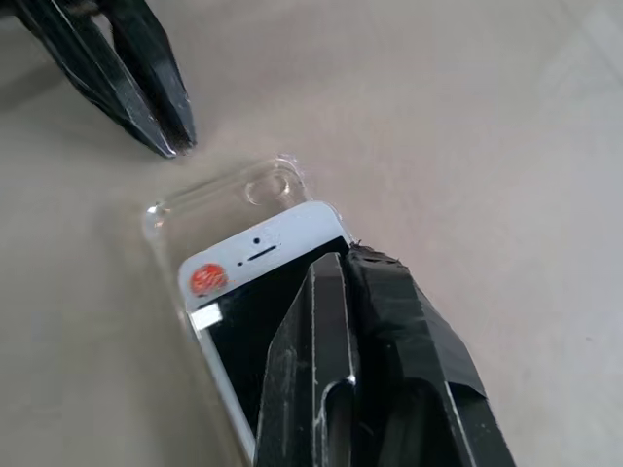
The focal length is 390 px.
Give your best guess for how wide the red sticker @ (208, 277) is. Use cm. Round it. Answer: 1 centimetre
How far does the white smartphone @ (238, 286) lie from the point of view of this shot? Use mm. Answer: 120 millimetres
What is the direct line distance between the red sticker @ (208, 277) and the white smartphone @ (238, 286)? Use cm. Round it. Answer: 1 centimetre
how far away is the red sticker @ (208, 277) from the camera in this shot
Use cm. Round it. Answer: 12 centimetres
